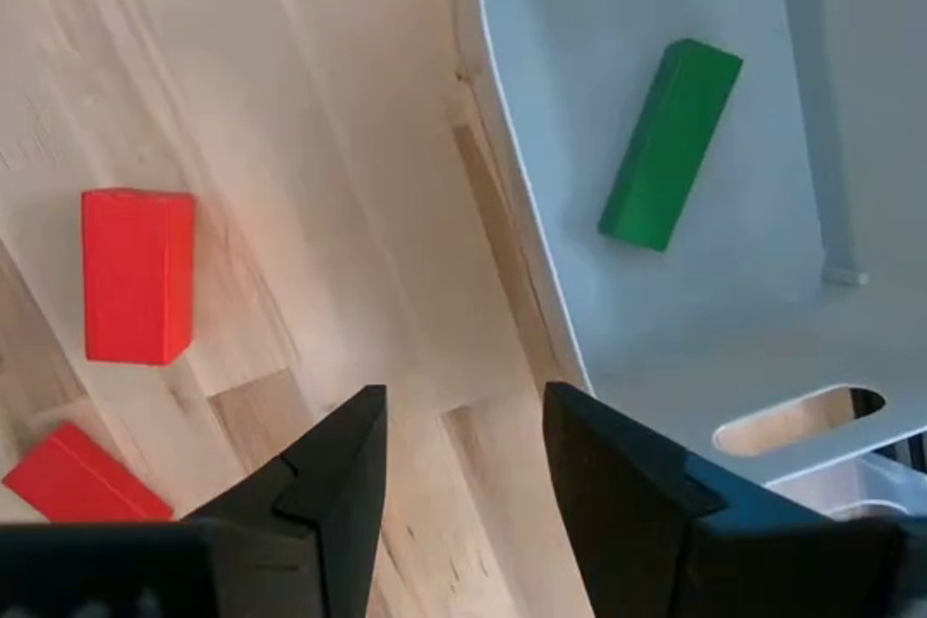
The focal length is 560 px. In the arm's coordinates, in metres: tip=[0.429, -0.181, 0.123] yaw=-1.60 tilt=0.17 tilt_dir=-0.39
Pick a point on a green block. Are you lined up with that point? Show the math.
Green block: pixel (668, 145)
Going straight down, the gripper lands at: (427, 294)
Gap right in the picture ~ 0.090 m
Gap up in the picture ~ 0.061 m
Picture right, in the arm's axes = (cos(yaw), sin(yaw)) = (cos(-1.60), sin(-1.60)) = (-0.029, -1.000)
Picture up, in the arm's axes = (-sin(yaw), cos(yaw)) = (1.000, -0.029)
Move = gap right * picture right + gap up * picture up = 0.090 * (-0.029, -1.000) + 0.061 * (1.000, -0.029) = (0.058, -0.092) m
Target = tip + move = (0.429, -0.181) + (0.058, -0.092) = (0.487, -0.273) m
Distance to move = sqrt(0.058**2 + (-0.092)**2) = 0.109 m
Lined up (within 0.02 m)? 0.109 >= 0.02, so no
